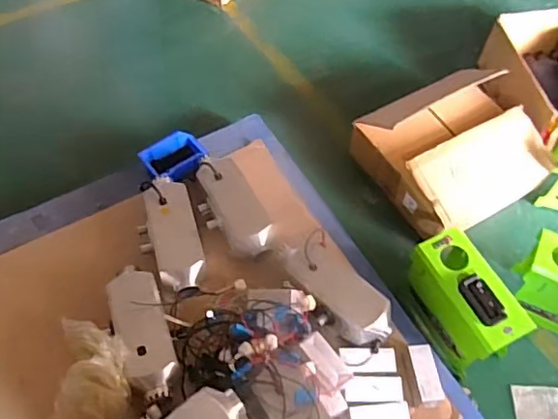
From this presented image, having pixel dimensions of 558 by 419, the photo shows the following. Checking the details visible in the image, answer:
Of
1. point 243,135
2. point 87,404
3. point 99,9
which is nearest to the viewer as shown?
point 87,404

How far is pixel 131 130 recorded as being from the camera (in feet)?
6.015

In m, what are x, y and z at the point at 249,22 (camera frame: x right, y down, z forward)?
(-0.121, -0.757, 2.272)

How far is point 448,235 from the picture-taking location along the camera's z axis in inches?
57.63

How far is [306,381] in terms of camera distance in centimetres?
120.4

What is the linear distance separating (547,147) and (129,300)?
1.263 m

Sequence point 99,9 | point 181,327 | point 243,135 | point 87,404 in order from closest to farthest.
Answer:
point 87,404 < point 181,327 < point 243,135 < point 99,9

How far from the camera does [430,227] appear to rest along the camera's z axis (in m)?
1.595

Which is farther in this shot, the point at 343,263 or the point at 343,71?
the point at 343,71

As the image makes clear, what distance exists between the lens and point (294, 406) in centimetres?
118.6

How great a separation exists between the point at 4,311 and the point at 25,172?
1.858ft

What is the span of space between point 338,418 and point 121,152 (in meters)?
1.065

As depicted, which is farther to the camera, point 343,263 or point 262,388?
point 343,263

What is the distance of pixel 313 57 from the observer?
81.16 inches

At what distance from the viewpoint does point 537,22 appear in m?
1.847

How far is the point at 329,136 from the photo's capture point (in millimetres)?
1874

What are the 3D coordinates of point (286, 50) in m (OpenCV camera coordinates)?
(0.031, -0.624, 2.205)

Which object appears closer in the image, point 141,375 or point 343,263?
point 141,375

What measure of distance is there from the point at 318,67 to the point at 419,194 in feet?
2.155

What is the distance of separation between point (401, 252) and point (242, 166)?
1.904ft

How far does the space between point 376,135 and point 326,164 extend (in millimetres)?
277

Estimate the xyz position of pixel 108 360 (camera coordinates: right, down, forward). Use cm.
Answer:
(-36.6, 32.5, 121.7)

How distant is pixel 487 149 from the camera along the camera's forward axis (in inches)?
62.84
